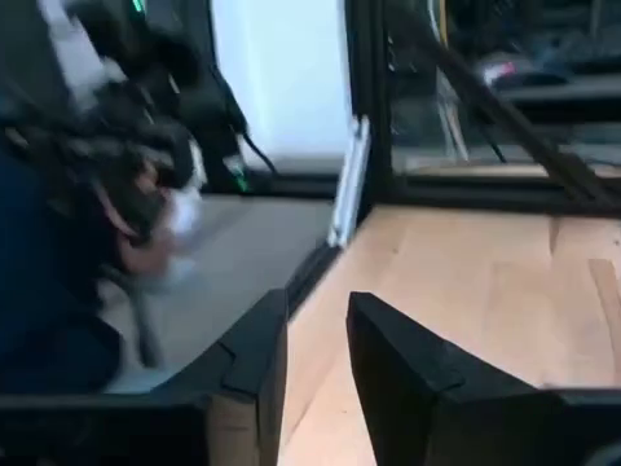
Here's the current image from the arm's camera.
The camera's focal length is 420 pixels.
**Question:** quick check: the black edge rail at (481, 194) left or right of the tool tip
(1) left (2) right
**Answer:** (2)

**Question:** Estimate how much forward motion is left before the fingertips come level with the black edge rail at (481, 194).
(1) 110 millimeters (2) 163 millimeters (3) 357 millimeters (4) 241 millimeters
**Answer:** (3)

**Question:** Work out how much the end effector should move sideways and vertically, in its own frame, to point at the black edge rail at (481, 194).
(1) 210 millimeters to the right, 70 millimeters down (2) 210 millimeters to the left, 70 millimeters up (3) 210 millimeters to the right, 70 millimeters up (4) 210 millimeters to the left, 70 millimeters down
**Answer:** (1)

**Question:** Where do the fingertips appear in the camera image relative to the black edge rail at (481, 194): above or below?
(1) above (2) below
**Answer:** (2)

